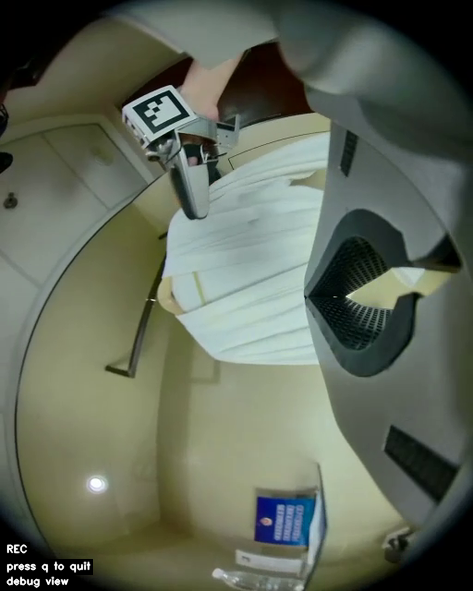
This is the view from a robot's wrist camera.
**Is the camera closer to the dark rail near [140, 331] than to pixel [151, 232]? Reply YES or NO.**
YES

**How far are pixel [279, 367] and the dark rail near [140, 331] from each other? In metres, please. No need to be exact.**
0.46 meters

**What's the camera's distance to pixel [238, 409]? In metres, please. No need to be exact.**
0.40 meters

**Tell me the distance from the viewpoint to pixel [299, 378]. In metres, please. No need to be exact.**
0.38 meters

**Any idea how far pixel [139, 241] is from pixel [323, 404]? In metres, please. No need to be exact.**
1.04 meters

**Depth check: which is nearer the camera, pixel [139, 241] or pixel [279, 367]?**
pixel [279, 367]

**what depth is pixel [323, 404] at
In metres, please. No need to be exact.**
0.31 meters

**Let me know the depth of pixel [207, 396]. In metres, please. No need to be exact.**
0.46 meters

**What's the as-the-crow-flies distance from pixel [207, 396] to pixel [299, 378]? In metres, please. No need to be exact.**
0.34 meters

